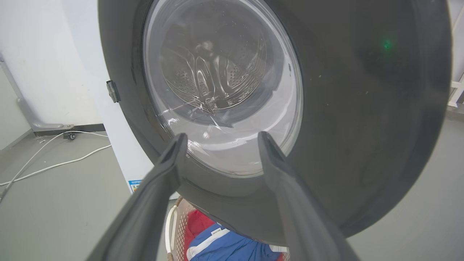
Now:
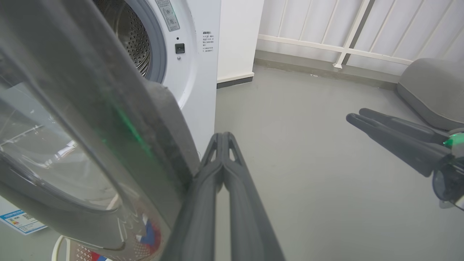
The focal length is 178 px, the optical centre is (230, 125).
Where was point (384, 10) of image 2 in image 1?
out of view
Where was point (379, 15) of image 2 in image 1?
out of view
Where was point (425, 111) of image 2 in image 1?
out of view
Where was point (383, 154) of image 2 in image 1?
out of view
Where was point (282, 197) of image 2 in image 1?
[379, 242]
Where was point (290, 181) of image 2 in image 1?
[389, 226]
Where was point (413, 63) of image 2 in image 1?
out of view
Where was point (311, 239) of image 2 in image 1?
out of view
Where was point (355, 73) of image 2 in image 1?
out of view
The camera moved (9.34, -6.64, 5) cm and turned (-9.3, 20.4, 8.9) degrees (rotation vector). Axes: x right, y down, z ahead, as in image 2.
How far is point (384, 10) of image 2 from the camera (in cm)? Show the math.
Match in image 1: out of view, so can't triangulate
Estimated depth ~ 133.4 cm
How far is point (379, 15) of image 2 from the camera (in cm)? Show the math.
Match in image 1: out of view, so can't triangulate
Estimated depth ~ 136.6 cm
